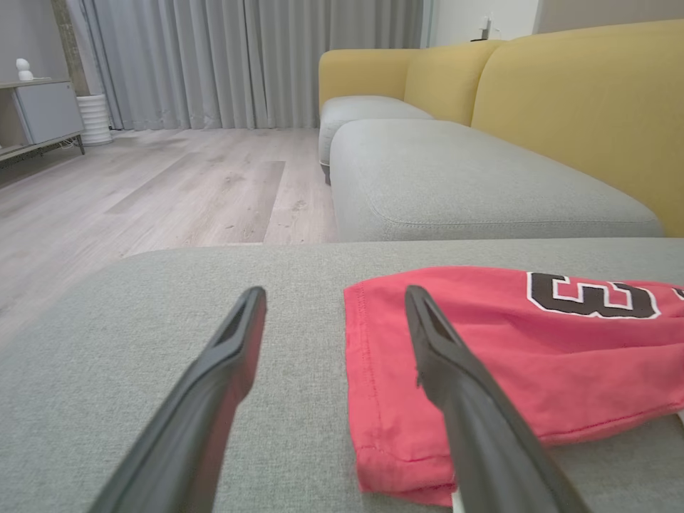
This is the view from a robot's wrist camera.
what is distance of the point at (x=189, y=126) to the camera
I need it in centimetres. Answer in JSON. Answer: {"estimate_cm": 341.8}
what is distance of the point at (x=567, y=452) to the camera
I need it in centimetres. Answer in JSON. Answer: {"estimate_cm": 17.8}
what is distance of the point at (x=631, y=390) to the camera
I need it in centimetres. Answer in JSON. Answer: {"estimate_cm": 17.2}
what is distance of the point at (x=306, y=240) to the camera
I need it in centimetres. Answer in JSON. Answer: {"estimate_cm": 126.1}
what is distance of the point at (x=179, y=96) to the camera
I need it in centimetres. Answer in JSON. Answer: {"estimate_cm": 329.7}
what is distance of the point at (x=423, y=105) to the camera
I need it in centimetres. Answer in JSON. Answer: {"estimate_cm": 214.3}
